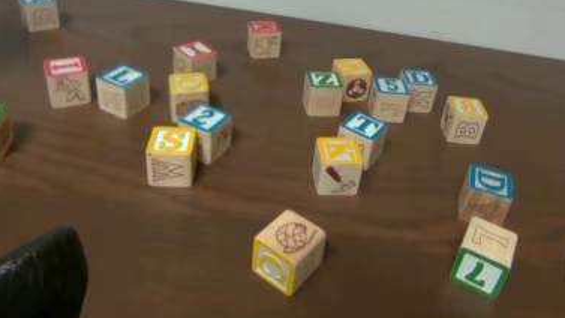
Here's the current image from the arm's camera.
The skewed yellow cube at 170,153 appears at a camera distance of 12.7 inches.
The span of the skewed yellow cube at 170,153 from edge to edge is 1.2 inches.
